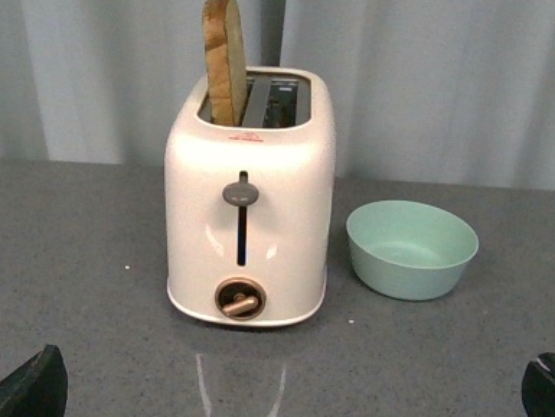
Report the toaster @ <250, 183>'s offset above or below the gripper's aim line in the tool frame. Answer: 3.5 in down.
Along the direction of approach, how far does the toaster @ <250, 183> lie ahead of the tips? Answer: ~11.2 in.
